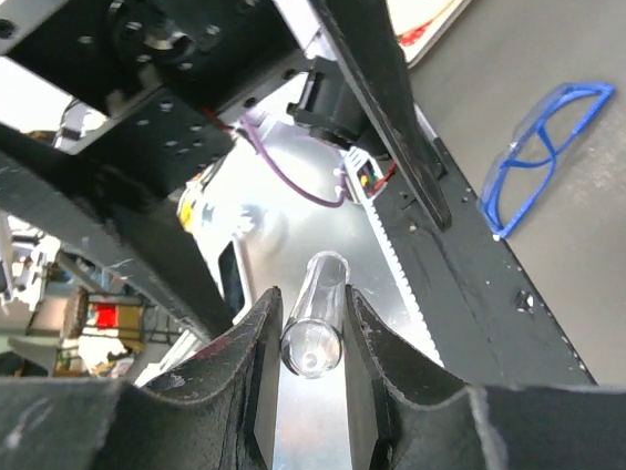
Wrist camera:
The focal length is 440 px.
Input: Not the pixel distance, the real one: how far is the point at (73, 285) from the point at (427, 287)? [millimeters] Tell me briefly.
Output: The estimated distance from the point at (427, 287) to the point at (73, 285) is 3478 millimeters.
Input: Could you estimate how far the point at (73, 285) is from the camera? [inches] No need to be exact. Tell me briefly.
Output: From the viewpoint of this photo, the point at (73, 285) is 131 inches away.
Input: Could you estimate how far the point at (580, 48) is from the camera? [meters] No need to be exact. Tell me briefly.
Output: The point at (580, 48) appears at a camera distance of 0.38 meters.
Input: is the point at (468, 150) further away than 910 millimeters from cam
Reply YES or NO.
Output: NO
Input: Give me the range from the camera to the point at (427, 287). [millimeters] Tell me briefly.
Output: The point at (427, 287) appears at a camera distance of 457 millimeters.
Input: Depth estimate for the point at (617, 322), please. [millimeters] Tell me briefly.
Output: The point at (617, 322) appears at a camera distance of 315 millimeters.
